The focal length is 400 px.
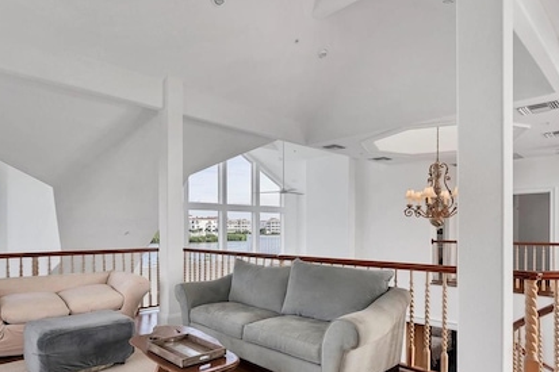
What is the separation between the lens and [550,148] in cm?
682

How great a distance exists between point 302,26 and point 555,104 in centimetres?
300

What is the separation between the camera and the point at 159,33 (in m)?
4.38

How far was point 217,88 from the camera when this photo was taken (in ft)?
17.6

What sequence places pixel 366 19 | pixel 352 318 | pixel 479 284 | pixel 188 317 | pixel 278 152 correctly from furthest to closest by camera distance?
pixel 278 152, pixel 366 19, pixel 188 317, pixel 352 318, pixel 479 284

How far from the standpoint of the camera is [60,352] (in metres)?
2.92

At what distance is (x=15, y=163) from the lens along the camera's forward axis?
524 cm

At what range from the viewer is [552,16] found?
3316mm

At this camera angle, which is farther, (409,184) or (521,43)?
(409,184)

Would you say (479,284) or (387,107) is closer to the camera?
(479,284)

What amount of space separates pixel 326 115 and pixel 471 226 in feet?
14.8

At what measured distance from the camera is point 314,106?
21.0ft

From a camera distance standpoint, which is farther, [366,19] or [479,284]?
[366,19]

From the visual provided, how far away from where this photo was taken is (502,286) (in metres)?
2.10

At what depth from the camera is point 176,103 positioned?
4.91 metres

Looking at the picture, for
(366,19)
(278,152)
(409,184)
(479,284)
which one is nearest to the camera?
(479,284)

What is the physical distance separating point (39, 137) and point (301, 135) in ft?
12.5

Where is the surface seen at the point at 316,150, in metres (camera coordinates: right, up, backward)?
(0.86, 0.82, -9.61)

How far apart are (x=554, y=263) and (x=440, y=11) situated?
512 cm

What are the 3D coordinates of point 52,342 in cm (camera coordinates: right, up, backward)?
(-172, -119, -290)

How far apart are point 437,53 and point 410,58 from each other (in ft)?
1.13

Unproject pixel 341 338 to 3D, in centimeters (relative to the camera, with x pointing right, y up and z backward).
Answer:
(39, -97, -247)

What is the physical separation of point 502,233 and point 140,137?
15.3 ft
